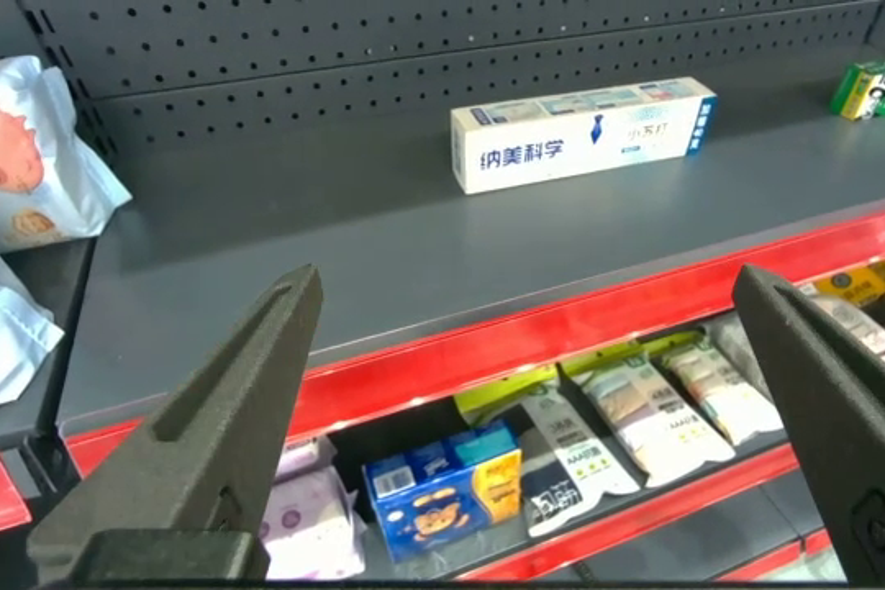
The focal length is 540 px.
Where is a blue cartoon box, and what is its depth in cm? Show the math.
Position in the image: (443, 485)
Edges: (377, 514), (520, 466)
Size in the image = sqrt((520 - 377)**2 + (514 - 466)**2) = 151 px
Physical size ~ 15.8 cm
Distance = focal length * physical size / size in the image = 540 * 15.8 / 151 = 56.5 cm
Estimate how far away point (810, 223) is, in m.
0.406
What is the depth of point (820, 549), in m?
1.106
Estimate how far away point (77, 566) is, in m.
0.061
